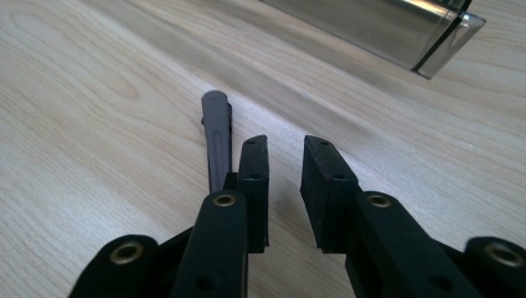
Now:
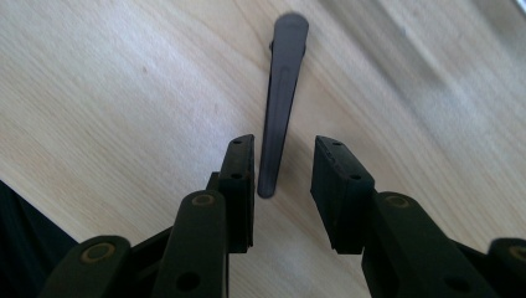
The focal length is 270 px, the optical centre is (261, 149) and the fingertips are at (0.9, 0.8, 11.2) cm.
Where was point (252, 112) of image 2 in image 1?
[196, 182]
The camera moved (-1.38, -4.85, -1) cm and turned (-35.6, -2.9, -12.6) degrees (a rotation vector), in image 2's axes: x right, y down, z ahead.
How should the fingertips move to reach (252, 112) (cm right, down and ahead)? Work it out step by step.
Same point in image 1: (196, 182)
Lens distortion: small
Corrected for the turn = (196, 182) rotated by (35.6, 2.9, 12.6) degrees = (216, -13)
Disparity in y = -13 - 112 = -125 px
Pixels from centre = -13 - 149 = -162 px
Depth = (focal length × move down - pixels from centre × move ahead) / disparity = (270 × (-4.85) - (-162) × (-1)) / (-125) = (-1309.5 - 162) / (-125) = -1471.5 / (-125) = 11.8 cm
Right of the camera = (x - centre x) × depth / focal length = (252 - 261) × 11.8 / 270 = -0.4 cm
Down from the camera = (y - centre y) × depth / focal length = (112 - 149) × 11.8 / 270 = -1.6 cm
From the fingertips = (right, down, depth) - fingertips = (-0.4, -1.6, 11.8) - (0.9, 0.8, 11.2) = (-1.3, -2.4, 0.6) cm
Is that point where the fingertips would close? no
